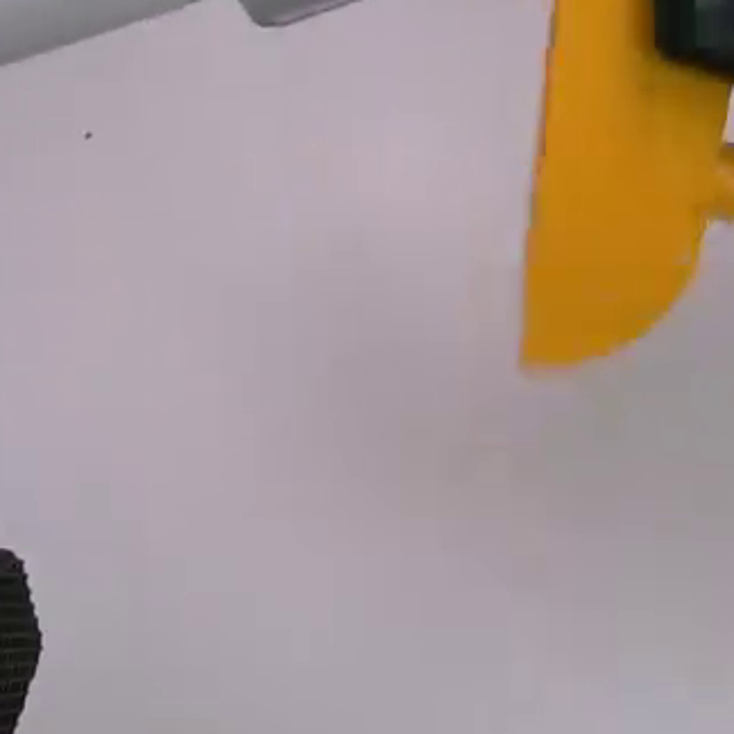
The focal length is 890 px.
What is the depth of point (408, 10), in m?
0.373
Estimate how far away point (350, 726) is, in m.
0.219
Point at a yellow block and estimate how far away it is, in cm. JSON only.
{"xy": [642, 168], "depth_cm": 10.2}
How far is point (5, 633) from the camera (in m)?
0.089
